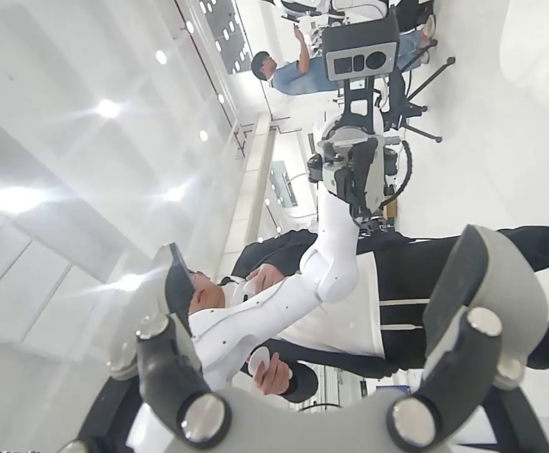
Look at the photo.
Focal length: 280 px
Q: How far is the surface at <187, 188> located from the surface at <13, 336>? In m, please.
A: 3.01
Q: hey which is further back, the surface at <101, 257> or the surface at <243, 134>
A: surface at <243, 134>
Q: Of the surface at <187, 188> and the surface at <48, 137>, which one is farther from the camera?
A: surface at <187, 188>
Q: In terms of distance from the camera, by what margin does the surface at <225, 121> exceed the surface at <159, 21>? In m, please.
A: 1.34
Q: Tell me the distance from the viewpoint to the surface at <13, 336>. In m, please.
A: 3.57
